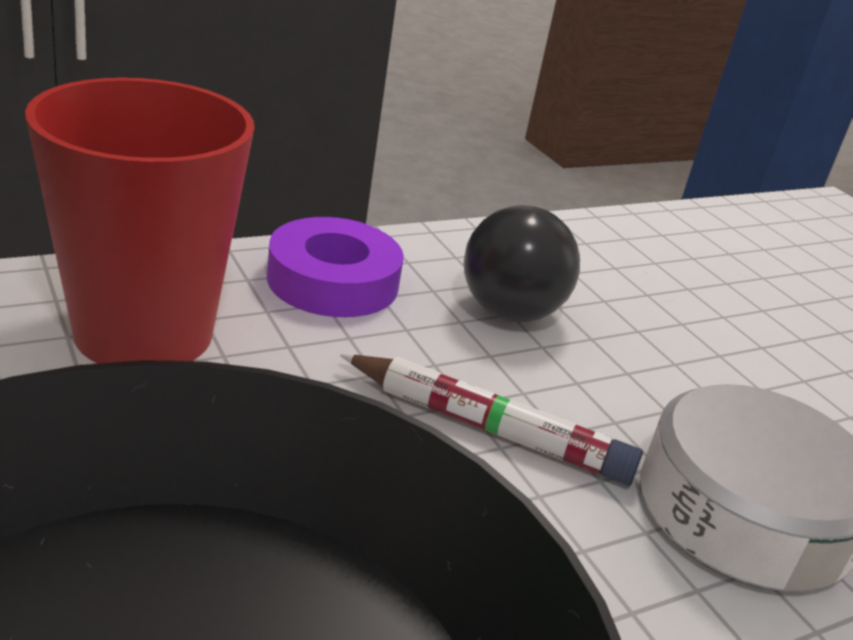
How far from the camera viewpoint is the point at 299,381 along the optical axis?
323 millimetres

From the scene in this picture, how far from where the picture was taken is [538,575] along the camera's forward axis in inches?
10.94

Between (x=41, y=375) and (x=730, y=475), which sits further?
(x=730, y=475)

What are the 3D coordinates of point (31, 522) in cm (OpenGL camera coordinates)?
(-12.7, -6.5, -30.3)

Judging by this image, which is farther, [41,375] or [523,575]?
[41,375]

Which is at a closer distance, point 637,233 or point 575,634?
point 575,634

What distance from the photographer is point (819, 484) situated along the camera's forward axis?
33.6cm

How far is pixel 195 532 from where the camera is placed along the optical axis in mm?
312

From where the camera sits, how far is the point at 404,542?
0.31 metres

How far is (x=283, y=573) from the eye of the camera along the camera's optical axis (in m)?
0.30

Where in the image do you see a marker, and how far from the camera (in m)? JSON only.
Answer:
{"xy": [503, 417], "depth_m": 0.378}

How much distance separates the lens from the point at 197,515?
1.047 feet

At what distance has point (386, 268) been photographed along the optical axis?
453 mm

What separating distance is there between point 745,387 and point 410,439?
0.15 m

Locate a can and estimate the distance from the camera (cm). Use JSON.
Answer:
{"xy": [753, 486], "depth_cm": 33.0}

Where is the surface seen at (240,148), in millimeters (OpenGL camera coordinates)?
(-69, 64, -350)

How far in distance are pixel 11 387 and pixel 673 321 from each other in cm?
32.5

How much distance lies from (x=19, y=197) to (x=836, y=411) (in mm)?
1132

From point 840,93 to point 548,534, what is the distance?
194.9 cm
